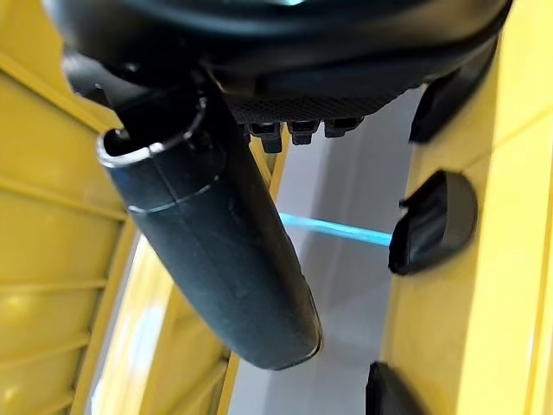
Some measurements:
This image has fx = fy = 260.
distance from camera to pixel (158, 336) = 280 mm.
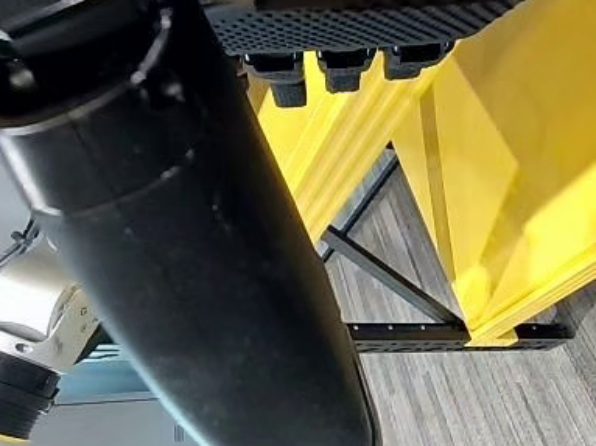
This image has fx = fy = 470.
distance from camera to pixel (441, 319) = 686 mm.
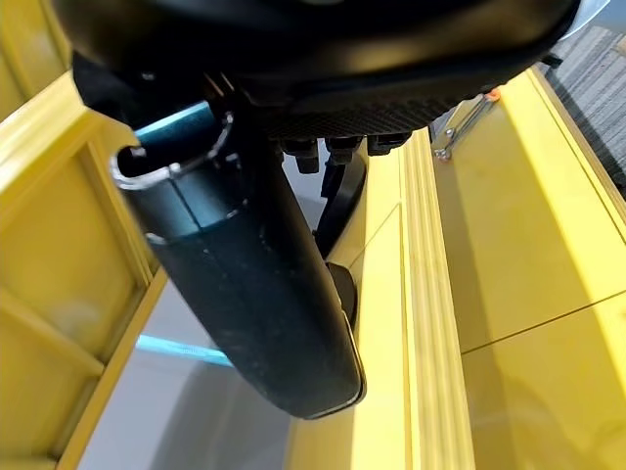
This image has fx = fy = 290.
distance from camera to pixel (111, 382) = 351 mm.
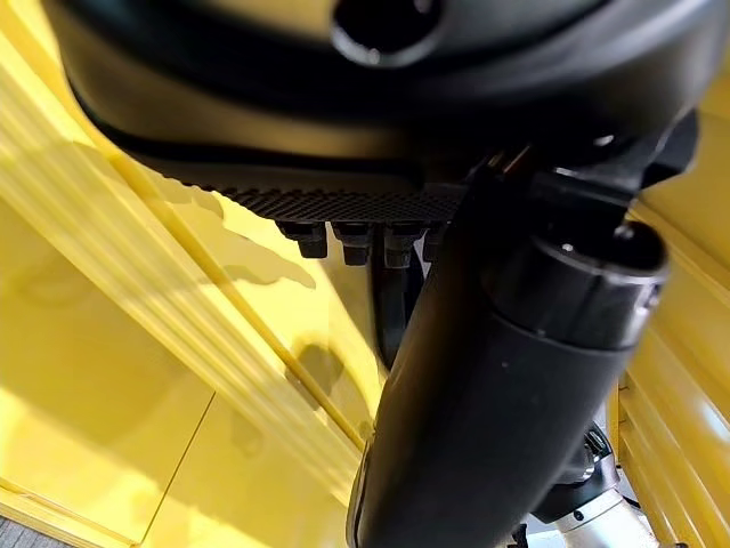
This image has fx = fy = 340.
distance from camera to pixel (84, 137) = 121 mm.
